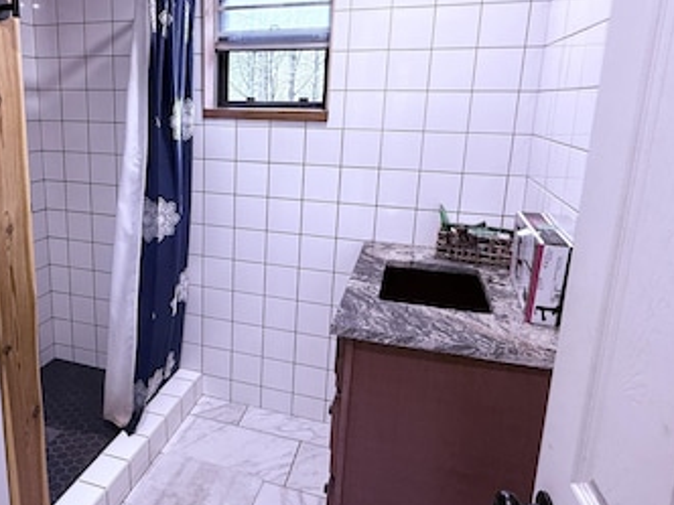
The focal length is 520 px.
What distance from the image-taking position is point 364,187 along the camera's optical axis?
2.12 m

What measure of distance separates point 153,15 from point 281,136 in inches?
27.0

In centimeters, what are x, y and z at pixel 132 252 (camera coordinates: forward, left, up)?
(188, 80, 0)

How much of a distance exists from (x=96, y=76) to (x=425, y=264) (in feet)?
5.19

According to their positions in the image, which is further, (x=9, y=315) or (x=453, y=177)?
(x=453, y=177)

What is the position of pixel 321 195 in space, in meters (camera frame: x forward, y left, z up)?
(2.15, 0.09, 0.24)

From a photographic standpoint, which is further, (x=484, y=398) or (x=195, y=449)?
(x=195, y=449)

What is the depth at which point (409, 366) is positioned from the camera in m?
1.37

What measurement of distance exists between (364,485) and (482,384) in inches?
17.4

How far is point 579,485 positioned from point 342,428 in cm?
76

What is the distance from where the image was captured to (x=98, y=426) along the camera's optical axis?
205 centimetres

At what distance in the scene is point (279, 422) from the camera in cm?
240

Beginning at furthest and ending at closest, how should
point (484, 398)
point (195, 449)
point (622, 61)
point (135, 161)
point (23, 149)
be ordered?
point (195, 449) → point (135, 161) → point (484, 398) → point (23, 149) → point (622, 61)

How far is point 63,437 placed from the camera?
77.0 inches

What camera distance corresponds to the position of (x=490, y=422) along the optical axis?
4.56 ft

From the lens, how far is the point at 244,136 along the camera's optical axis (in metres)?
2.11

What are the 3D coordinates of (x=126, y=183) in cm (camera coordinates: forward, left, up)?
(182, 80, 26)

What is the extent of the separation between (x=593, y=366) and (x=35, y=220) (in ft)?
7.71

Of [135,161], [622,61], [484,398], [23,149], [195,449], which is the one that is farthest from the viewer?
[195,449]

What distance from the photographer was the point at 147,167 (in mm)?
1883

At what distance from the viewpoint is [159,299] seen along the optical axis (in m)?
2.08

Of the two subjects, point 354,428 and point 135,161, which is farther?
point 135,161

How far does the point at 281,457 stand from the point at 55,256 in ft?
4.62
